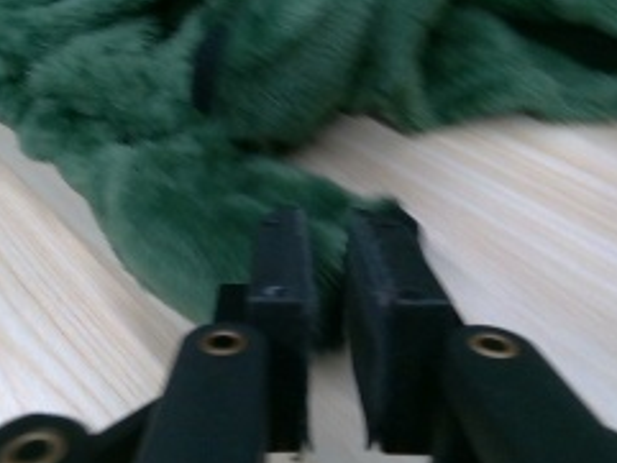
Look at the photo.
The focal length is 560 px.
1. Distance from the point at (32, 42) to the point at (165, 351), in cm?
Approximately 11.0 cm.
2. What's the distance to the point at (93, 24) from the camera position, in cm?
Approximately 17.5 cm.
3. Tell me the distance between the garment at (239, 47) and the point at (567, 213). Measure in cm. If something is missing from the image, reply None.
Approximately 10.9 cm.
